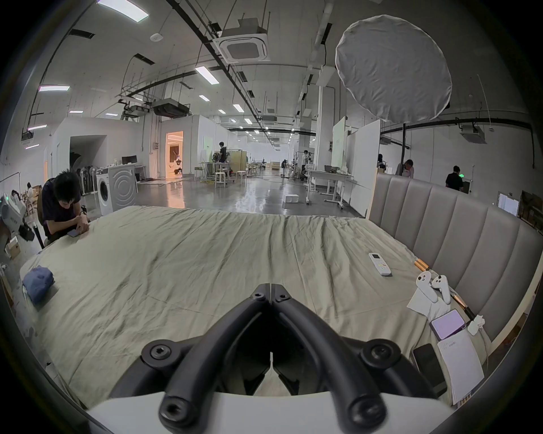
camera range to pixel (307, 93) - 5.46 metres
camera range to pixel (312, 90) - 5.25 metres
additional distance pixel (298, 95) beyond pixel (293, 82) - 0.78 metres
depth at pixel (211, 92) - 5.49 metres
